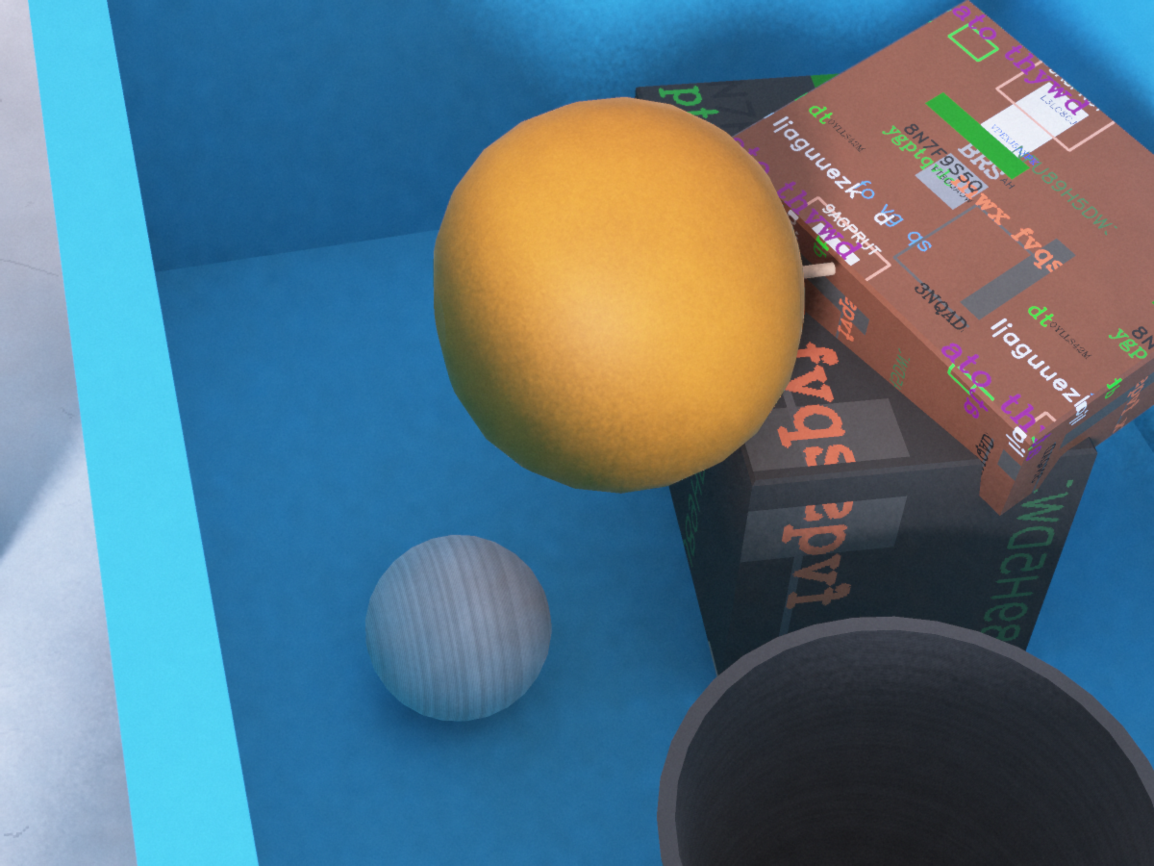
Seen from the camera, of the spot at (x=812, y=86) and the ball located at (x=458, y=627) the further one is the spot at (x=812, y=86).
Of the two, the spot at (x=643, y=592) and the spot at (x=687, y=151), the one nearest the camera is the spot at (x=687, y=151).
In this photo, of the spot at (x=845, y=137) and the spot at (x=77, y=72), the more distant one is the spot at (x=845, y=137).
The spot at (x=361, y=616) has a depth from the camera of 424 millimeters.
